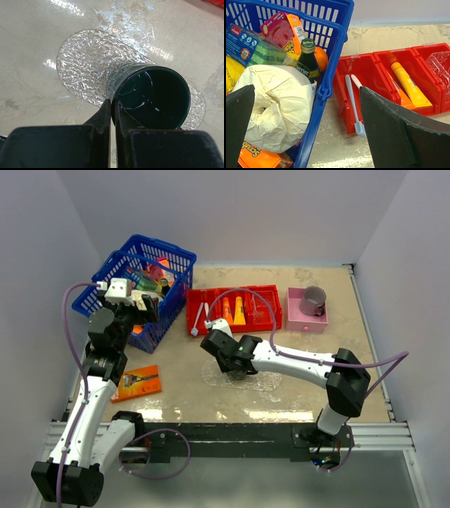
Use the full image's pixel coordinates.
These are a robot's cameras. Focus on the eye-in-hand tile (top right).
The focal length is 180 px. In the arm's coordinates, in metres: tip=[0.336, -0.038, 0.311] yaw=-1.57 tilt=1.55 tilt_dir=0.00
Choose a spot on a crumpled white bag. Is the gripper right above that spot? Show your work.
Crumpled white bag: at (281, 101)
Where the gripper would land: (305, 132)
Gap right in the image ≈ -0.032 m
Gap up in the image ≈ 0.032 m
Image right, in the arm's axes = (cos(yaw), sin(yaw)) = (cos(-1.57), sin(-1.57)) = (0.001, -1.000)
Image up, in the arm's axes = (-sin(yaw), cos(yaw)) = (1.000, 0.001)
Move = gap right * image right + gap up * image up = -0.032 * (0.001, -1.000) + 0.032 * (1.000, 0.001) = (0.032, 0.032) m
New position = tip + move = (0.336, -0.038) + (0.032, 0.032) = (0.368, -0.006) m
Distance to move = sqrt(0.032^2 + 0.032^2) = 0.045 m
Lined up (within 0.02 m)? 0.045 >= 0.02, so no
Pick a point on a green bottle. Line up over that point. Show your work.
Green bottle: at (307, 64)
Where the gripper would land: (305, 132)
Gap right in the image ≈ -0.001 m
Gap up in the image ≈ 0.150 m
Image right, in the arm's axes = (cos(yaw), sin(yaw)) = (cos(-1.57), sin(-1.57)) = (0.001, -1.000)
Image up, in the arm's axes = (-sin(yaw), cos(yaw)) = (1.000, 0.001)
Move = gap right * image right + gap up * image up = -0.001 * (0.001, -1.000) + 0.150 * (1.000, 0.001) = (0.150, 0.001) m
New position = tip + move = (0.336, -0.038) + (0.150, 0.001) = (0.486, -0.037) m
Distance to move = sqrt(0.150^2 + 0.001^2) = 0.150 m
Already lined up (within 0.02 m)? 0.150 >= 0.02, so no
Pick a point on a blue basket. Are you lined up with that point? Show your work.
Blue basket: at (304, 0)
Where the gripper would land: (305, 132)
Gap right in the image ≈ -0.014 m
Gap up in the image ≈ 0.309 m
Image right, in the arm's axes = (cos(yaw), sin(yaw)) = (cos(-1.57), sin(-1.57)) = (0.001, -1.000)
Image up, in the arm's axes = (-sin(yaw), cos(yaw)) = (1.000, 0.001)
Move = gap right * image right + gap up * image up = -0.014 * (0.001, -1.000) + 0.309 * (1.000, 0.001) = (0.309, 0.014) m
New position = tip + move = (0.336, -0.038) + (0.309, 0.014) = (0.645, -0.024) m
Distance to move = sqrt(0.309^2 + 0.014^2) = 0.309 m
Lined up (within 0.02 m)? 0.309 >= 0.02, so no
